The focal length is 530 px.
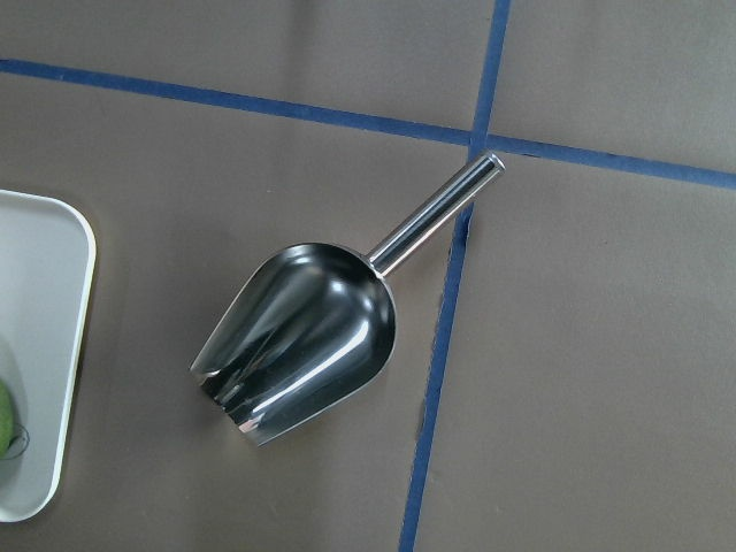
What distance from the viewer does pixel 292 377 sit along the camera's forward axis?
0.339 m

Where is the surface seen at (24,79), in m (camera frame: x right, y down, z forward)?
(-0.239, -0.135, 0.367)

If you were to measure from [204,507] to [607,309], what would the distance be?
12.14 inches

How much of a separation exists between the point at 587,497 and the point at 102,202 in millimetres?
388

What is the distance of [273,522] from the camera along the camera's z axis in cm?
36.9

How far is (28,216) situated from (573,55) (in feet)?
1.265

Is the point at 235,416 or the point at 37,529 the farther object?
the point at 37,529

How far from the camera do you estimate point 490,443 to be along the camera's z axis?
362 mm

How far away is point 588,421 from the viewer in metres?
0.360

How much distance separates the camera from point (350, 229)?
1.188 ft

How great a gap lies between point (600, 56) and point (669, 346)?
0.654ft

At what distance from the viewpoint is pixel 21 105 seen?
368 millimetres

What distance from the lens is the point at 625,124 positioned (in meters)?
0.354

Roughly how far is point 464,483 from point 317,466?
10.1cm

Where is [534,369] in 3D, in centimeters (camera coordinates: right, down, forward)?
(11.1, 6.5, 36.0)

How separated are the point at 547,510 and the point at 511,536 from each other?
3.1 centimetres

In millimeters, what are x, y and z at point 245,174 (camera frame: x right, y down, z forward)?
(-85, -68, 364)

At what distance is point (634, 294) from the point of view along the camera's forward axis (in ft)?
1.169

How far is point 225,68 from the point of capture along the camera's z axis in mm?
363
